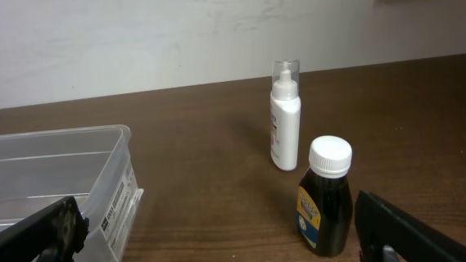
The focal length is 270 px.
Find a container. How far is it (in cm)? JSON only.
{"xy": [13, 172], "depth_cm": 34.2}
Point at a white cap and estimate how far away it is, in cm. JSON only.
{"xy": [332, 151], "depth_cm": 20.2}
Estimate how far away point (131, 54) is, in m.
0.607
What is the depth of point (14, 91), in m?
0.651
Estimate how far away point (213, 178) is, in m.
0.354
